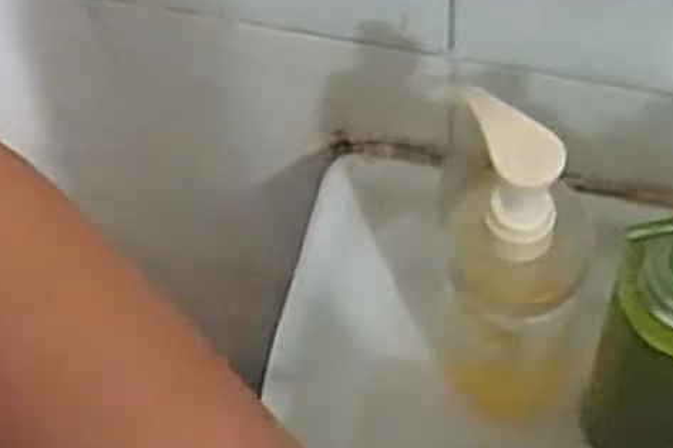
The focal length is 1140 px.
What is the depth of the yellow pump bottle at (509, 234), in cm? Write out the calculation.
Opposite edges: (530, 116), (496, 422)
Physical span ≈ 14.3 cm
Apparent span = √((530 - 496)² + (422 - 116)²) = 308 px
Depth = focal length × physical span / apparent span = 1140 × 14.3 / 308 = 52.9 cm
